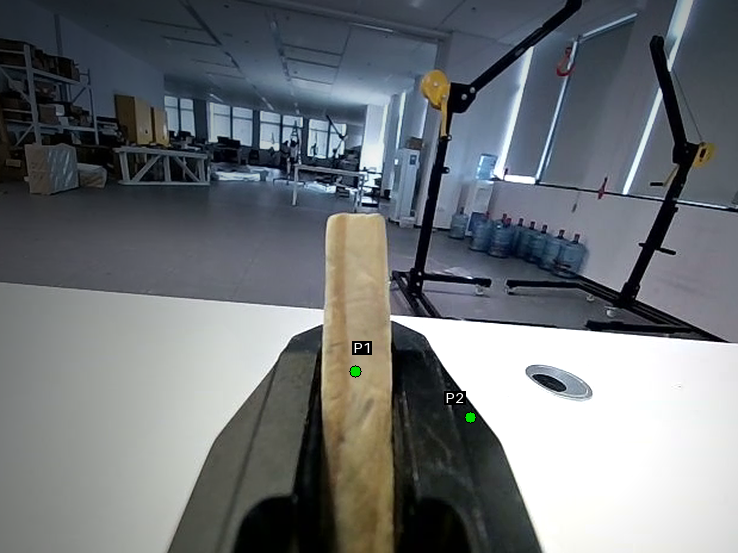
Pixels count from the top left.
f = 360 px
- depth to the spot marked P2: 0.059 m
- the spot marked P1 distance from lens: 0.062 m
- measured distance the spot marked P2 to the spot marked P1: 0.021 m
